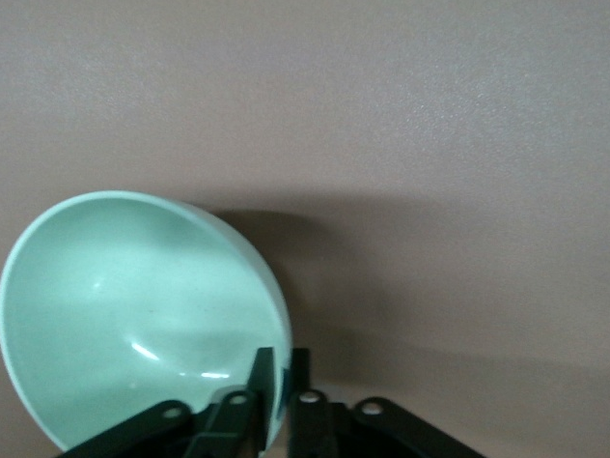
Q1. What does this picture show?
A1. A black gripper is holding the rim of a pale green bowl in front of a plain greyish-beige surface.

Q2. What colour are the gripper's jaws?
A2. The gripper's jaws are black.

Q3. What distance is the point at (322, 110) from the camera at in centimeters?
A3. 17.0

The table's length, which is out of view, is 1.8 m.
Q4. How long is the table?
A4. 1.8 m

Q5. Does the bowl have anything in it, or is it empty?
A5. The bowl looks empty.

